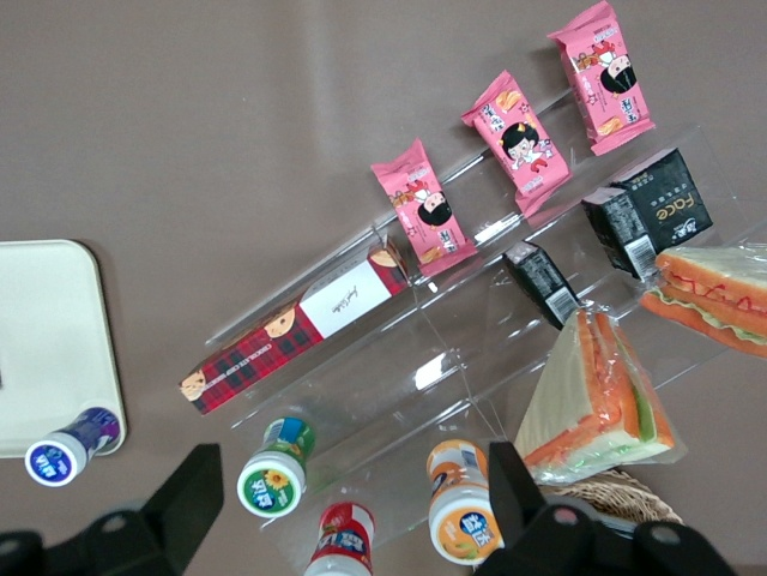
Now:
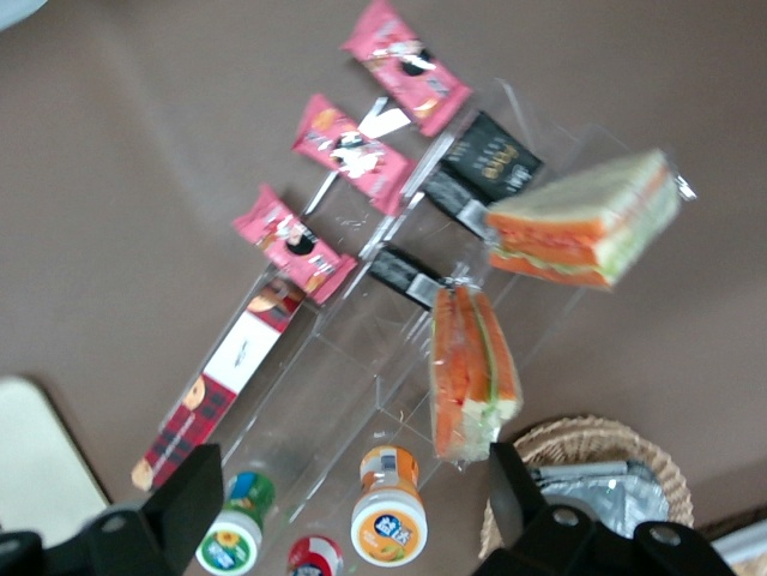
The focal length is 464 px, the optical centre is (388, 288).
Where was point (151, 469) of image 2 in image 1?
[205, 383]
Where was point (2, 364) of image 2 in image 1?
[65, 222]
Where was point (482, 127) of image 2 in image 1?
[674, 168]
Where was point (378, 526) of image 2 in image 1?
[464, 521]
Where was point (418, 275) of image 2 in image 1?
[562, 288]
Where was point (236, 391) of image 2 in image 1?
[324, 336]
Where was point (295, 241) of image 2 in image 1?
[430, 208]
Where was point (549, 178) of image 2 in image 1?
[716, 240]
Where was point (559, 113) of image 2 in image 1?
[710, 177]
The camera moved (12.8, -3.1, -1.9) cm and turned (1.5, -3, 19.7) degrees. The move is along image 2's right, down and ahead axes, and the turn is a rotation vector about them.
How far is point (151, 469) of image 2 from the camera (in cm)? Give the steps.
In image 1: (205, 383)
Lens distortion: small
Corrected for the turn = (205, 383) rotated by (-1.5, 3, -19.7) degrees = (275, 445)
Parallax in x = 275 - 151 = 124 px
Pixels from centre = 275 - 388 = -113 px
Depth = (focal length * move right - pixels from centre * move ahead) / parallax = (464 * 12.8 - (-113) * (-1.9)) / 124 = (5939.2 - 214.7) / 124 = 5724.5 / 124 = 46.2 cm
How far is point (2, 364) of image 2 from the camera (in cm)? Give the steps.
In image 1: (65, 222)
Lens distortion: small
Corrected for the turn = (65, 222) rotated by (-1.5, 3, -19.7) degrees = (98, 341)
Parallax in x = 98 - 2 = 96 px
Pixels from centre = 98 - 388 = -290 px
Depth = (focal length * move right - pixels from centre * move ahead) / parallax = (464 * 12.8 - (-290) * (-1.9)) / 96 = (5939.2 - 551) / 96 = 5388.2 / 96 = 56.1 cm
